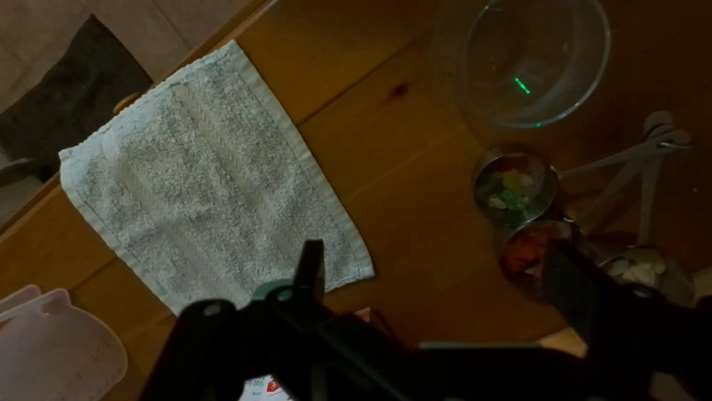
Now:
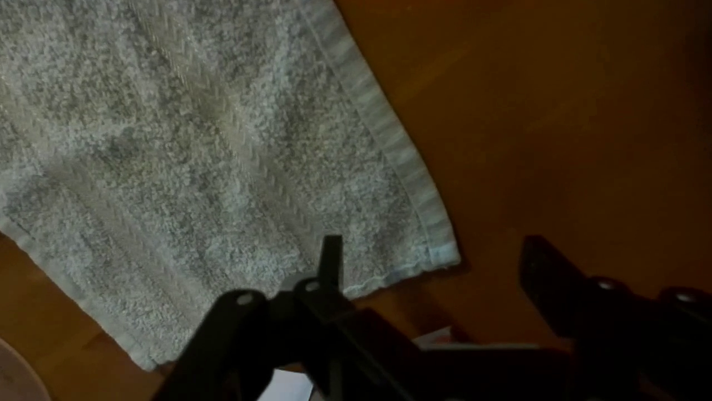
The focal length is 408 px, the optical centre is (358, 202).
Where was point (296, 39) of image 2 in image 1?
[298, 175]
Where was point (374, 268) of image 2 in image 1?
[333, 278]
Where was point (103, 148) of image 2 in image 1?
[193, 217]
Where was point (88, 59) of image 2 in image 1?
[192, 176]
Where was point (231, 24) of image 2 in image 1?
[267, 166]
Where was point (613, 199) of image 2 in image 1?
[442, 247]
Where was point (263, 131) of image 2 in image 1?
[280, 213]
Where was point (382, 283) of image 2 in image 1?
[337, 285]
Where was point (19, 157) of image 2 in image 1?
[141, 219]
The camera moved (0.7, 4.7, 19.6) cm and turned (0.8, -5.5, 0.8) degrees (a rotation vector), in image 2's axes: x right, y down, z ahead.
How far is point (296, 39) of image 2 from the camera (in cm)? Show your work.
In image 1: (298, 175)
Lens distortion: small
Without the rotation = (298, 175) rotated by (-0.8, 5.5, -0.8) degrees = (337, 182)
Disparity in y = 182 - 39 = 143 px
Pixels from centre = 182 - 202 = -20 px
Depth = (focal length · move down - pixels from centre · move ahead) / disparity = (408 · 4.7 - (-20) · 19.6) / 143 = (1917.6 - (-392)) / 143 = 2309.6 / 143 = 16.2 cm
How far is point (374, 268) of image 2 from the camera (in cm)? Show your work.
In image 1: (333, 278)
Lens distortion: small
Without the rotation = (333, 278) rotated by (-0.8, 5.5, -0.8) degrees = (373, 284)
Disparity in y = 284 - 268 = 16 px
Pixels from centre = 284 - 202 = 82 px
Depth = (focal length · move down - pixels from centre · move ahead) / disparity = (408 · 4.7 - 82 · 19.6) / 16 = (1917.6 - 1607.2) / 16 = 310.4 / 16 = 19.4 cm
